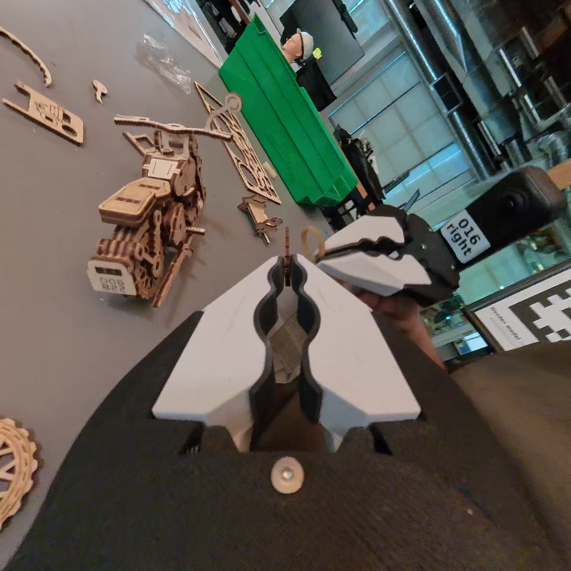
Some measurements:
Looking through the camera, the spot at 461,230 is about 9.4 in away.
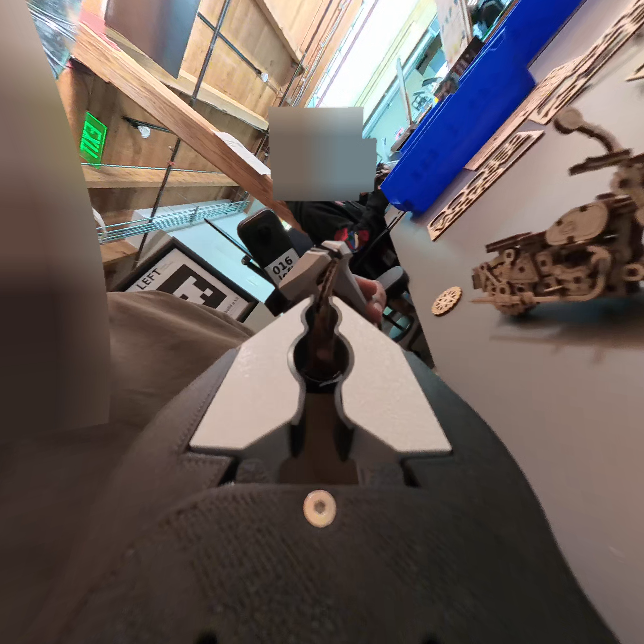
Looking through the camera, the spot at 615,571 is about 3.2 in away.
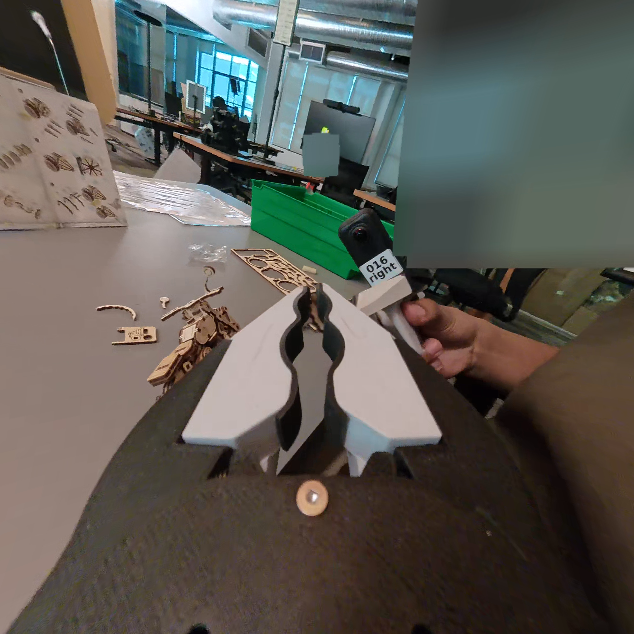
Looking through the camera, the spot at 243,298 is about 13.9 in away.
